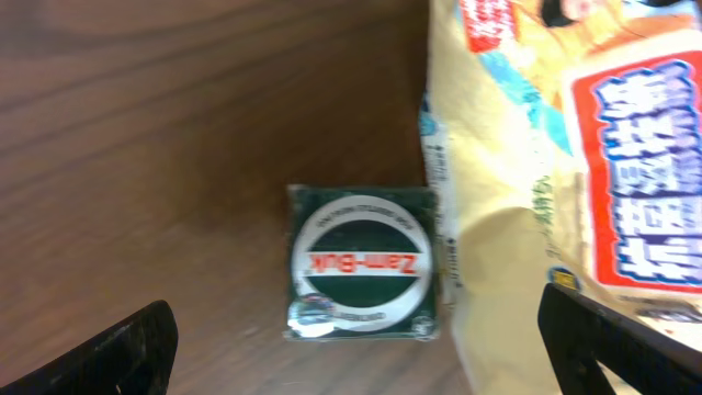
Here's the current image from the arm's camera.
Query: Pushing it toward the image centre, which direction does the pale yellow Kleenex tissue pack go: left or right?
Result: left
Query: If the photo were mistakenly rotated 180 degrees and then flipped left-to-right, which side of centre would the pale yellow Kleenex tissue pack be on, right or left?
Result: right
